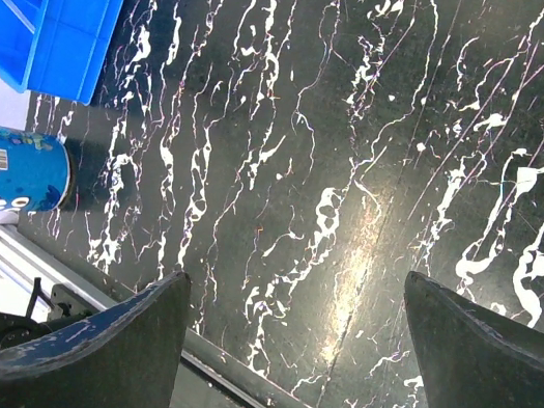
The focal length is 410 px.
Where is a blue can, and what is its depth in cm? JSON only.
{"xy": [20, 171], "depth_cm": 50.5}
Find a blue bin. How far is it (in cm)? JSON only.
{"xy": [56, 60], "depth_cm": 46.9}
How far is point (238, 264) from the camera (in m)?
0.419
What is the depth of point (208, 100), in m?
0.432
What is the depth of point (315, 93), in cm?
36.9
